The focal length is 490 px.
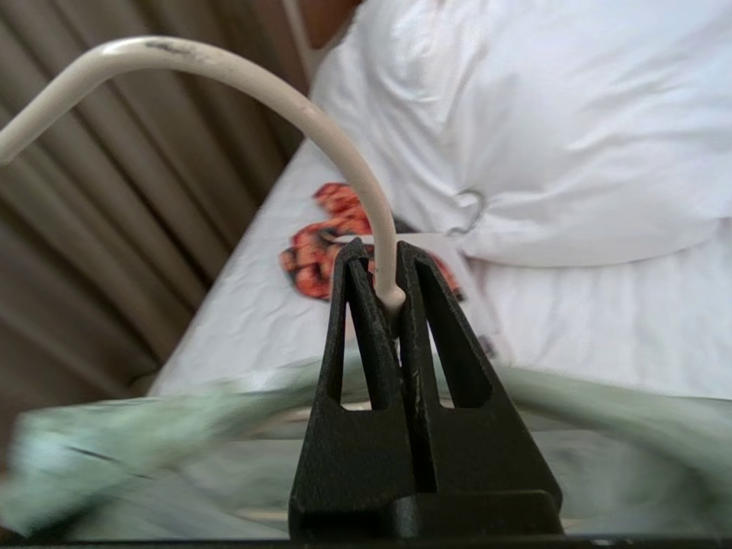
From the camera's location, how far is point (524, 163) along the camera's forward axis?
796mm

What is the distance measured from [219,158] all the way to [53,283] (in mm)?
717

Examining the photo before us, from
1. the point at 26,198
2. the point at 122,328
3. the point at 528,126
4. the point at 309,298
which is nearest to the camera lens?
the point at 528,126

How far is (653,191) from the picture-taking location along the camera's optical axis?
74.2 centimetres

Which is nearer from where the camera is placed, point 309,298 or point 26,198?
point 309,298

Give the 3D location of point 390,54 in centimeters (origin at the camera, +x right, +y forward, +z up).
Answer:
(4.2, 86.9, 39.1)

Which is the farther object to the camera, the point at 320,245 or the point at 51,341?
the point at 51,341

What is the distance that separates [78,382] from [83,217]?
23.75 inches

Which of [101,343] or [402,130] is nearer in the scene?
[402,130]

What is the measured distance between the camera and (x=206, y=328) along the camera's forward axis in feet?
3.353

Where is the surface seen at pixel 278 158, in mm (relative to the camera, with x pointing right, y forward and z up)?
(-379, 2088, 500)

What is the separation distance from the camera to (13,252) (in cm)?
139.4

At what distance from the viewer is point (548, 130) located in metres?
0.761

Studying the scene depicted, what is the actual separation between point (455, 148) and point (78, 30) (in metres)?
1.218

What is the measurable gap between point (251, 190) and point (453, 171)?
1.303 m

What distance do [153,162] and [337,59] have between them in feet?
2.527

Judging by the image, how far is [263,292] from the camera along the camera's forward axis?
104.4 cm

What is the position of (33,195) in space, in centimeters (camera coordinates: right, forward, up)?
(-91.2, 129.6, 21.7)

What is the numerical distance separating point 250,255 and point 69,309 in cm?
83.8

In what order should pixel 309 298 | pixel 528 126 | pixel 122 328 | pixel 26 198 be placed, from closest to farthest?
pixel 528 126
pixel 309 298
pixel 26 198
pixel 122 328

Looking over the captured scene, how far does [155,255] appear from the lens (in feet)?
5.377

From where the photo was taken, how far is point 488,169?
33.16 inches

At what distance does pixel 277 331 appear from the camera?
0.966 metres
